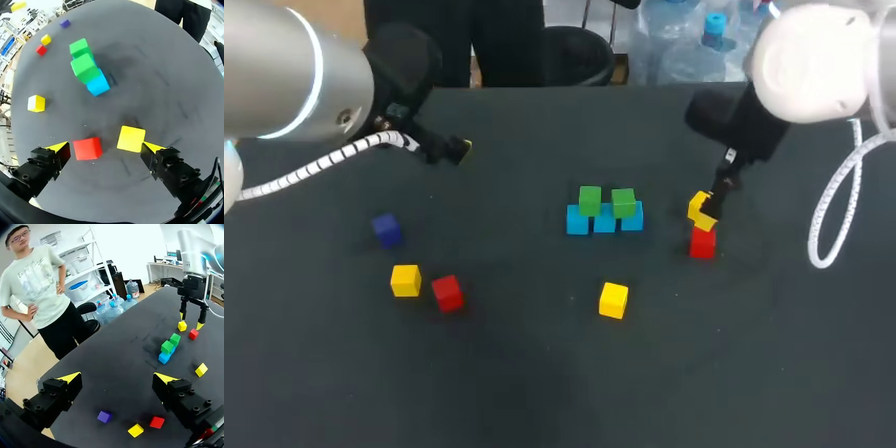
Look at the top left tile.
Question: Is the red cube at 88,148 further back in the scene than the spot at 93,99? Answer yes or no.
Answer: no

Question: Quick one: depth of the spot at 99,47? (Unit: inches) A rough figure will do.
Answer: ~8 in

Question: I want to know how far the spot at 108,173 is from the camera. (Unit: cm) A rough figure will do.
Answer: ~14 cm

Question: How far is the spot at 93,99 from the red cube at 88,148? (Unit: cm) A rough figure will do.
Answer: ~8 cm

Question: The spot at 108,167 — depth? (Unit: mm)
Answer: ~145 mm

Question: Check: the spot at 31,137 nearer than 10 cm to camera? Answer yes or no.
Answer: no

